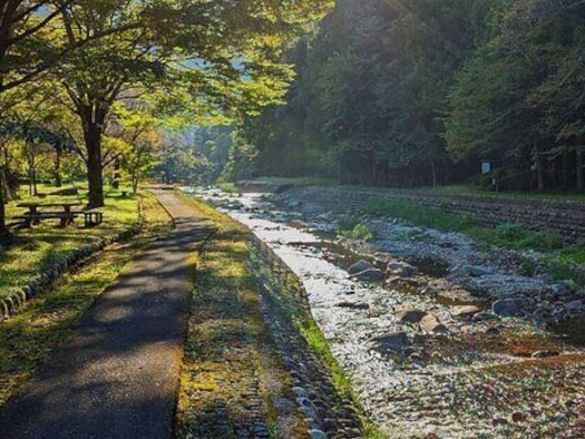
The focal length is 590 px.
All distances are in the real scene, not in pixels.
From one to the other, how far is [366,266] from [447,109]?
21272 millimetres

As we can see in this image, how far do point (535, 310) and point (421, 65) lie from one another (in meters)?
29.6

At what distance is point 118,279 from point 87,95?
9884mm

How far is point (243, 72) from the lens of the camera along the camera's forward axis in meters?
17.2

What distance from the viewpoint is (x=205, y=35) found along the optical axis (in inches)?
567

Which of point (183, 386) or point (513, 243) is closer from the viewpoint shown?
point (183, 386)

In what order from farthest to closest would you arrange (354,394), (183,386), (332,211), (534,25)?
(332,211) > (534,25) > (354,394) > (183,386)

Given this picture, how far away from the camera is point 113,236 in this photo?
51.4 ft

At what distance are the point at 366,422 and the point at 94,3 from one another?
45.4ft

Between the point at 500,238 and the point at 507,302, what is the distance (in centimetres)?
884

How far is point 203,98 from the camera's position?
20338 mm

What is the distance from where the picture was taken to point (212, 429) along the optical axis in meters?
4.57

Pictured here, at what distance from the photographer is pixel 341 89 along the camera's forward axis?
144ft

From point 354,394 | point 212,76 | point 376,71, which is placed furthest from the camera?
point 376,71

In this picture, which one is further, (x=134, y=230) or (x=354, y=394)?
(x=134, y=230)

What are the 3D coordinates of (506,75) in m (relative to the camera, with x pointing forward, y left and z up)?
(24.95, -9.08, 6.13)

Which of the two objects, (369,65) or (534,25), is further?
(369,65)

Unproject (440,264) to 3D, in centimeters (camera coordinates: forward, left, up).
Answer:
(1678, -421, -128)

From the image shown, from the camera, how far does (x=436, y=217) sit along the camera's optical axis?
1021 inches

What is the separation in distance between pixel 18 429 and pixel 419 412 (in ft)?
13.4

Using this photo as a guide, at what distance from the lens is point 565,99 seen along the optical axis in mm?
21593

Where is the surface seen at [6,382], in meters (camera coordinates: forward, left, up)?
(5.37, 2.64, -1.50)

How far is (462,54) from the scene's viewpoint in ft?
117
